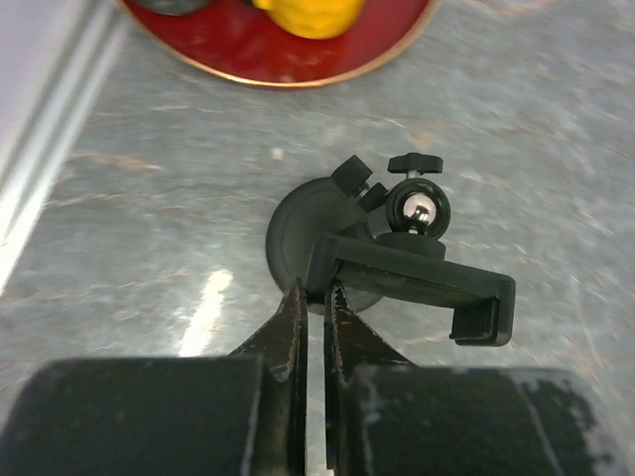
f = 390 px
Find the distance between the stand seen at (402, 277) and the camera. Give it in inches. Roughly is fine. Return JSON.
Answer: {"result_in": 5}
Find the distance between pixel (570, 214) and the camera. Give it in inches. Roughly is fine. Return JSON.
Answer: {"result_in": 14}
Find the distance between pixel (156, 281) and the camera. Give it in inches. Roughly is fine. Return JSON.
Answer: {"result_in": 12}
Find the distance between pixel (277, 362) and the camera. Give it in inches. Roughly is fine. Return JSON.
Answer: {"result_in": 3}
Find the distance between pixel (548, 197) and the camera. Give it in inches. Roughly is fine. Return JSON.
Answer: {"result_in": 14}
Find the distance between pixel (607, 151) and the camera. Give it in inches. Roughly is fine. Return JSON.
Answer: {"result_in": 15}
